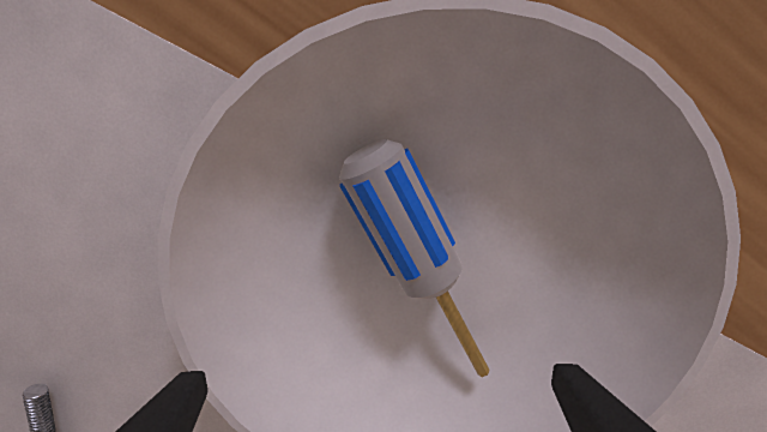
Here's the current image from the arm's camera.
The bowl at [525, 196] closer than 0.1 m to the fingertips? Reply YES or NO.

YES.

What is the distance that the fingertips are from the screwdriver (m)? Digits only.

0.040

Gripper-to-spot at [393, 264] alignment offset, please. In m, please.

0.004 to the right, 0.008 up

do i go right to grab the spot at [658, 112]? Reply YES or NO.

YES.

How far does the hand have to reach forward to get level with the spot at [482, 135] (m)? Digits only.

0.054

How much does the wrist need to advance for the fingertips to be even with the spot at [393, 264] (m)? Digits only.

0.038

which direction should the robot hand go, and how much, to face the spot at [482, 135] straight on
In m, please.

0.030 to the right, 0.041 up

